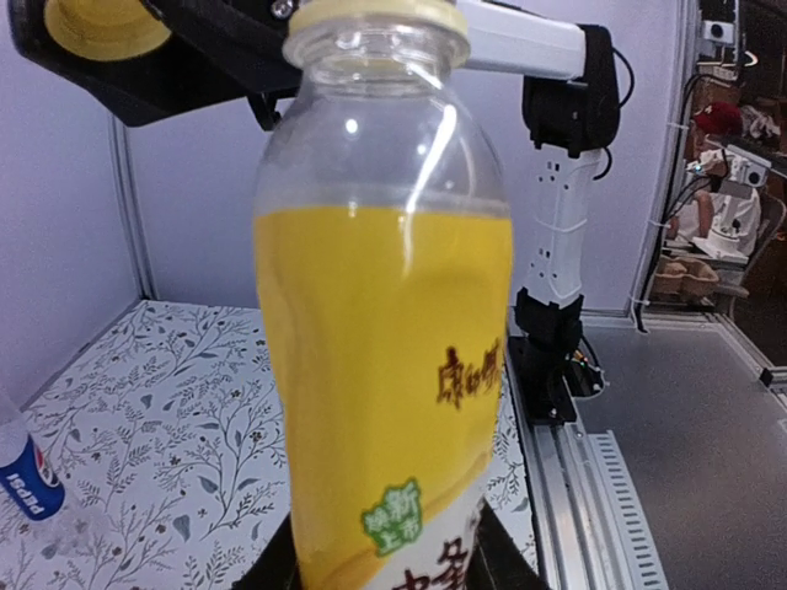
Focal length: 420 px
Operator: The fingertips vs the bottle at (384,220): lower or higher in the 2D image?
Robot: The fingertips are lower in the 2D image.
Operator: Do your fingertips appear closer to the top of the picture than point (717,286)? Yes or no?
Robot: No.
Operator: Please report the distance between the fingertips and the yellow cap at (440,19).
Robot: My estimate: 4.0 inches.
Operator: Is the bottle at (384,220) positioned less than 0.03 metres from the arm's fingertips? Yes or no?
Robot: no
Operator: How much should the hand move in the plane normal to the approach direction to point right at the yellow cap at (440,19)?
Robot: Move 0.3 inches to the right and 4.0 inches up.
